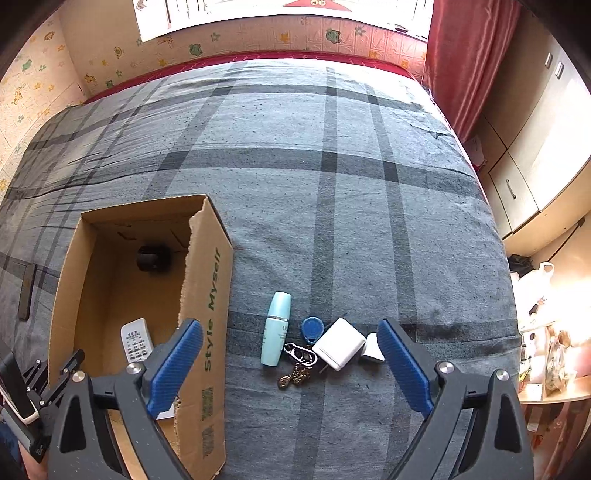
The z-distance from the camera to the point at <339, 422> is 0.21 m.
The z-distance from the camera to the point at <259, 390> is 0.23 m.
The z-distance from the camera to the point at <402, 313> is 0.26 m.
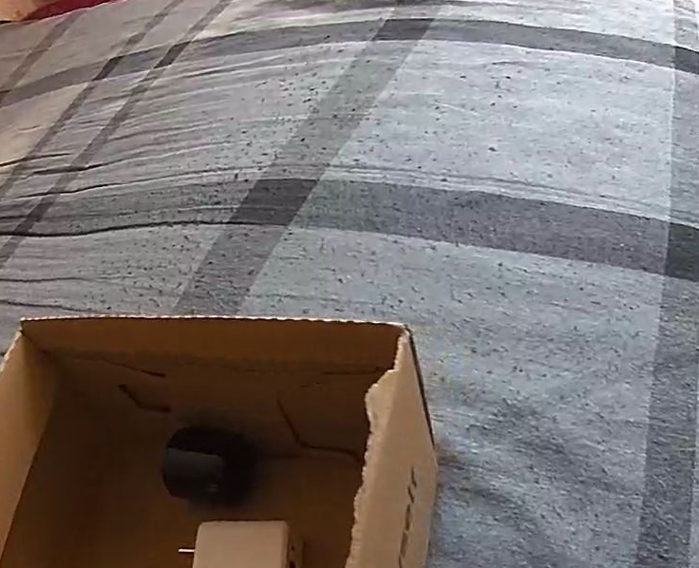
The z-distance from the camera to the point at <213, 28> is 0.73 m.
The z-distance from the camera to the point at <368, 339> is 0.22 m.
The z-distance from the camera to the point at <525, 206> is 0.40 m.
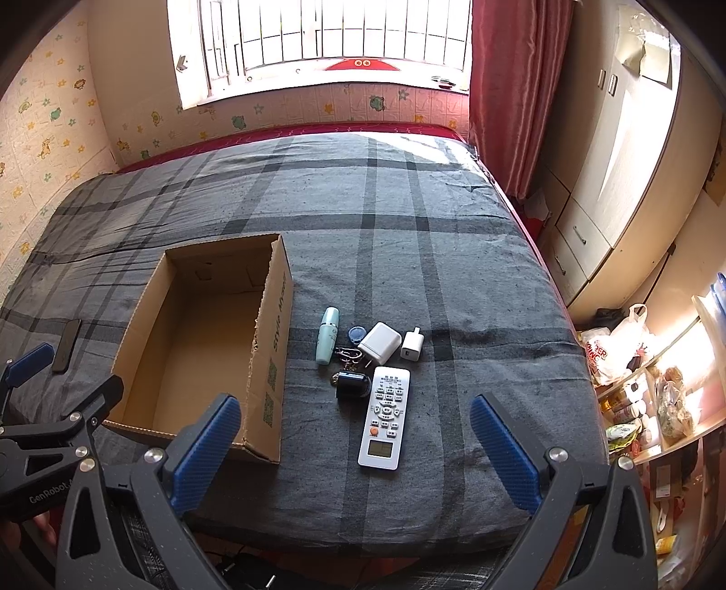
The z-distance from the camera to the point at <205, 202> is 0.66 m.
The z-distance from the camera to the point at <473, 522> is 0.24 m.
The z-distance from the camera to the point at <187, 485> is 0.07 m.
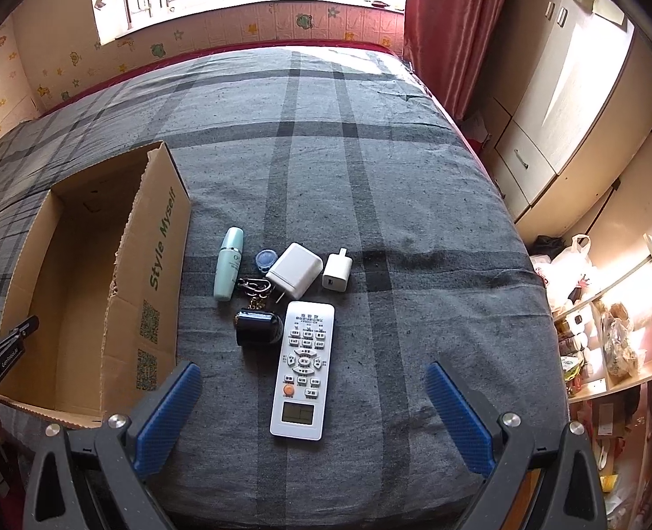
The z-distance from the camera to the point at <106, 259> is 0.29 m.
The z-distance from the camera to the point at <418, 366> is 0.25 m.
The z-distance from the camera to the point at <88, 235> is 0.31 m.
